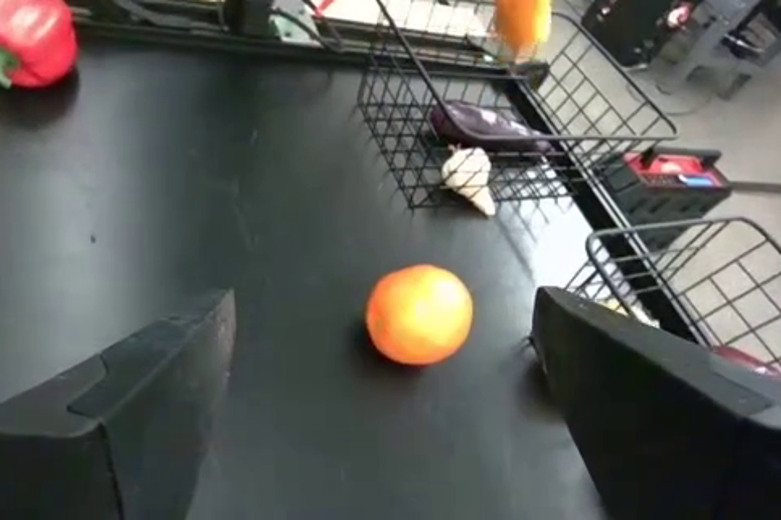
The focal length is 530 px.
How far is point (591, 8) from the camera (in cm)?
315.5
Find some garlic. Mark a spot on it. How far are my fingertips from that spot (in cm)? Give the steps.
Where the fingertips would meet: pixel (398, 315), depth ≈ 10.9 cm
Garlic: pixel (468, 175), depth ≈ 52.8 cm
Ahead = object depth - fingertip depth = 52.8 - 10.9 = 41.9 cm
Right of the fingertips ≈ 11.0 cm
Down from the fingertips ≈ -6.8 cm
Straight-line distance = √(ahead² + right² + down²) = √(41.9² + 11.0² + (-6.8)²) = 43.9 cm
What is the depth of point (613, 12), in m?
3.028
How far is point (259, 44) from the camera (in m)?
0.594
